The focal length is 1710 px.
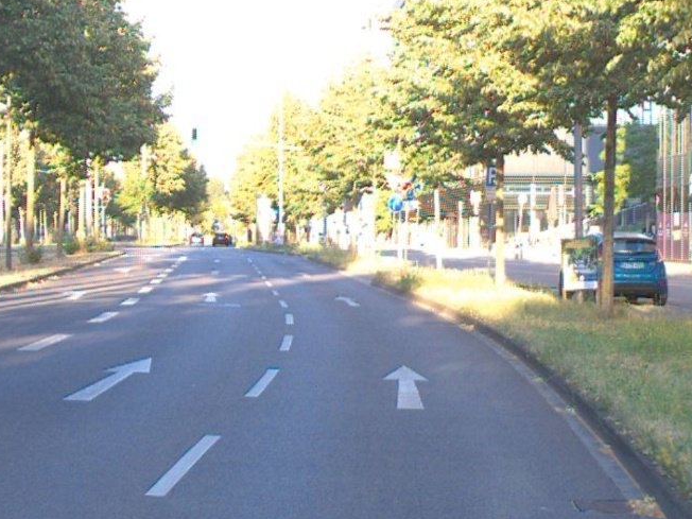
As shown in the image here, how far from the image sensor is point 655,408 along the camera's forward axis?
1300 cm

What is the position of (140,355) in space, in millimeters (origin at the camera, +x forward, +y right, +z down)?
(20385, -2432, 1084)

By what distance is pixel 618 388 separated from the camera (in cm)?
1467

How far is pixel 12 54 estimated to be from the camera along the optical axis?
34830mm

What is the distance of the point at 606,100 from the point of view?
27.1m

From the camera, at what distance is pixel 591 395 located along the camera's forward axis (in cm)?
1499

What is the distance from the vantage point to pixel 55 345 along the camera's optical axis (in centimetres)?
2187

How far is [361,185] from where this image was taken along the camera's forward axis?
7477 cm

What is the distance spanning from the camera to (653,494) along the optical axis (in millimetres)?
10416

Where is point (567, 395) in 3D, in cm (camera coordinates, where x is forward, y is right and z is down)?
(1667, 216, 126)

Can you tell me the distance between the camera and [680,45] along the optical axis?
1525 centimetres

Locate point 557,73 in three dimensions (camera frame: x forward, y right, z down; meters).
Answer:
(24.50, 3.03, -2.54)
